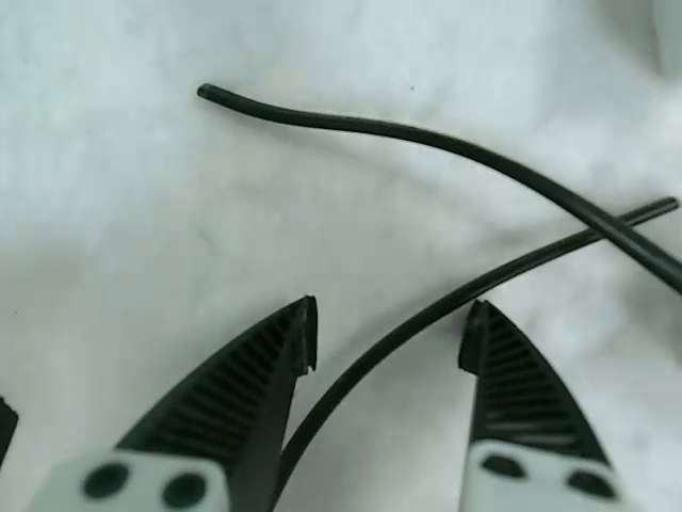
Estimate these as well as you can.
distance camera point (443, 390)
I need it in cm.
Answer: 12.4 cm
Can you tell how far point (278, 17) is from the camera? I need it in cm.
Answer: 12.8 cm
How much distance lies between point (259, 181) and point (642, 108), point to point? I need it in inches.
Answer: 3.7 in
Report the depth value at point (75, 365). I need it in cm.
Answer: 15.0 cm
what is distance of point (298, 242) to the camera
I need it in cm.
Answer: 13.1 cm
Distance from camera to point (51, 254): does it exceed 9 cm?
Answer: yep
